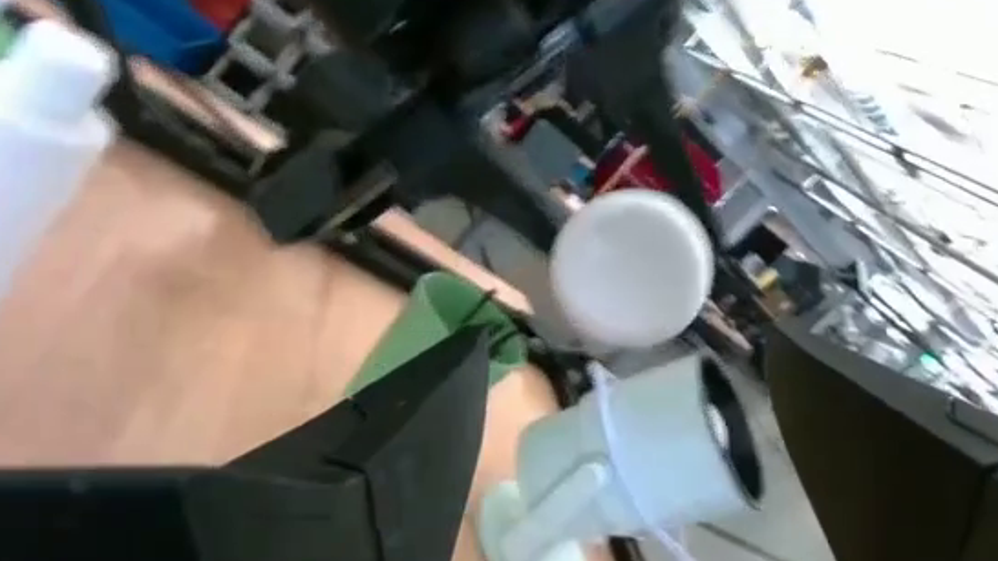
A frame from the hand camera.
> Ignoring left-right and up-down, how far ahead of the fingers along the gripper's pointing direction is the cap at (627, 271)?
12 mm
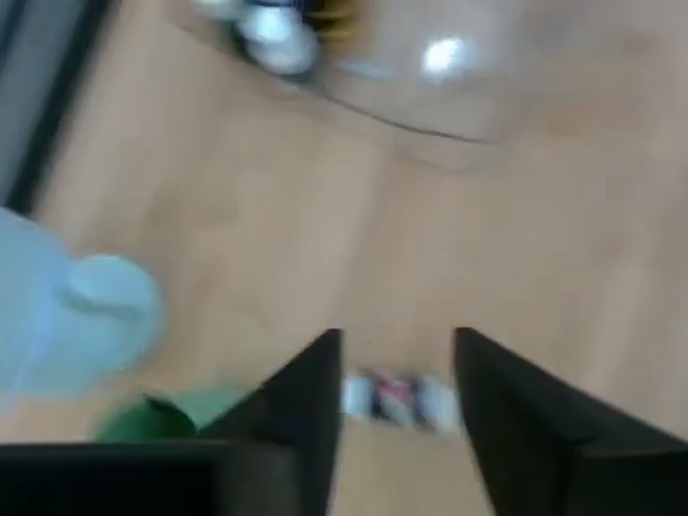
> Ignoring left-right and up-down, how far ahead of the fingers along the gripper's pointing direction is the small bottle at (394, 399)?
185 mm
